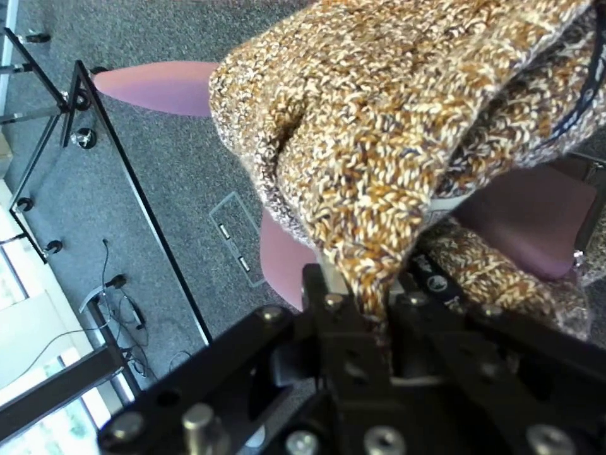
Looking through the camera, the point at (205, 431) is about 8.5 centimeters away.
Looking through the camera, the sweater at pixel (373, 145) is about 16.4 centimeters away.
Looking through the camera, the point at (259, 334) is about 11.1 centimeters away.
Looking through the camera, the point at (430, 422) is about 9.0 centimeters away.
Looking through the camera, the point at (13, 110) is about 278.3 centimeters away.
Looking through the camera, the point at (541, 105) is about 17.2 centimeters away.
